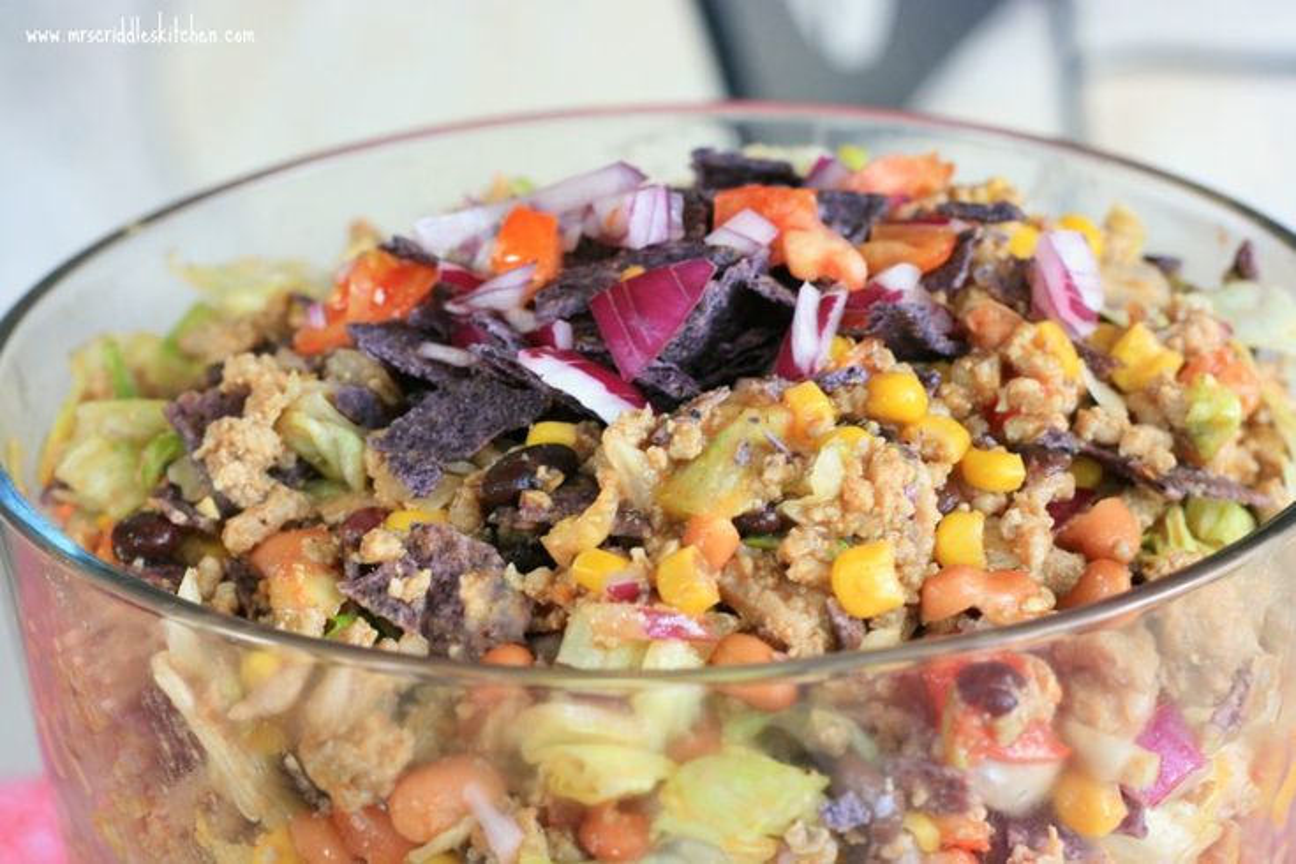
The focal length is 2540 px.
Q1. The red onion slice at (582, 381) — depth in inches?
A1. 14.7

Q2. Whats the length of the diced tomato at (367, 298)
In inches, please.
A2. 1.0

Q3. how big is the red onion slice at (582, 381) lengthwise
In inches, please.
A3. 0.8

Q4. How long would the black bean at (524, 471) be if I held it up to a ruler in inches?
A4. 0.6

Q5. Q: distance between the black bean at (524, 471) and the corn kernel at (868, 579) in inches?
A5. 2.1

